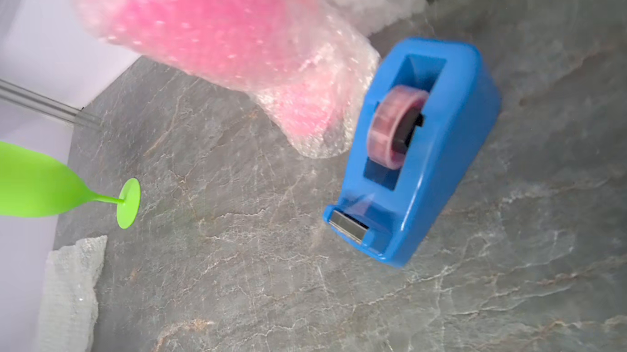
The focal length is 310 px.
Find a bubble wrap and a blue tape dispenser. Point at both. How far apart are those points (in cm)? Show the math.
Bubble wrap: pixel (238, 14), depth ~ 13.9 cm
Blue tape dispenser: pixel (432, 101), depth ~ 15.5 cm
Difference across the image ~ 10.1 cm
Depth difference = 15.5 - 13.9 = 1.6 cm
Distance = sqrt(difference across the image**2 + depth difference**2) = sqrt(10.1**2 + 1.6**2) = 10.2 cm
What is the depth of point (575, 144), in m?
0.154
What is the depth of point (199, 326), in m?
0.316
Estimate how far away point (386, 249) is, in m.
0.179
